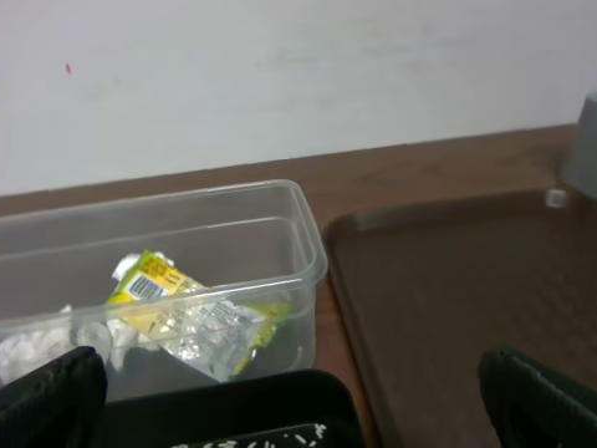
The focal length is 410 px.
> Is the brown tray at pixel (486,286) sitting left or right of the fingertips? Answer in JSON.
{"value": "right"}
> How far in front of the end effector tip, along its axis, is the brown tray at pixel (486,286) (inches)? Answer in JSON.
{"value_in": 9}
